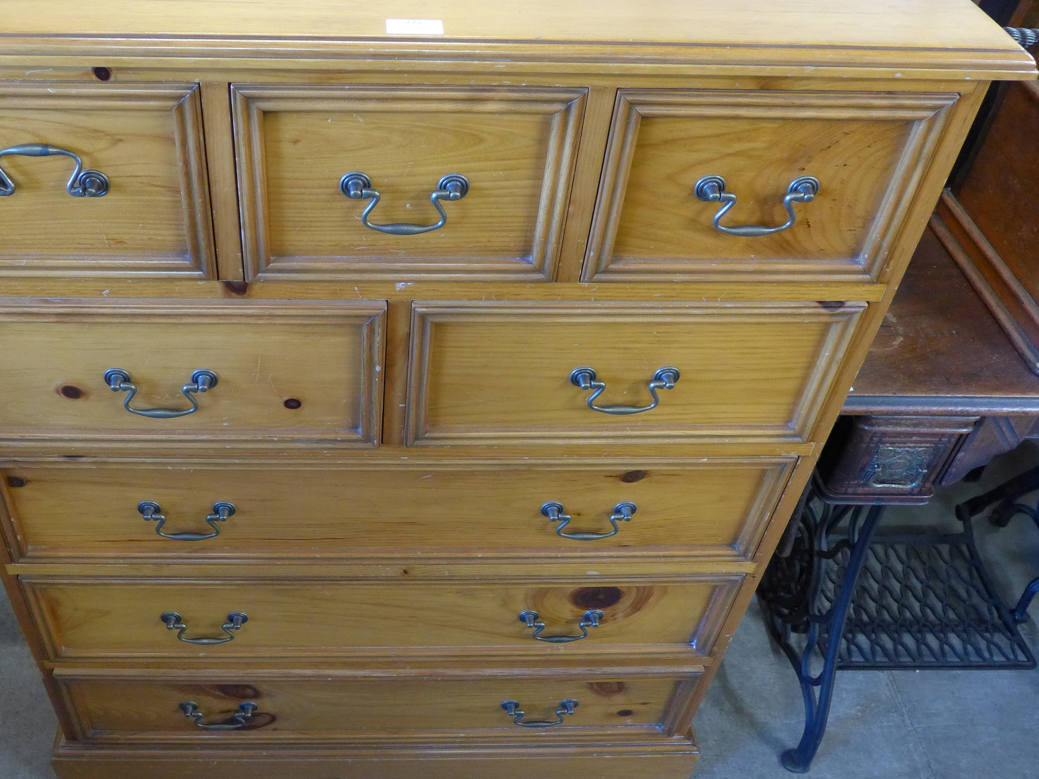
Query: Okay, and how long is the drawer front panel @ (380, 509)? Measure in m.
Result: 0.85 meters
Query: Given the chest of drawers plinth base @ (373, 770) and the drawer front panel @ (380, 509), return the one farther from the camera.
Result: the chest of drawers plinth base
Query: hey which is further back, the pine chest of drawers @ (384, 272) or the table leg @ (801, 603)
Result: the table leg
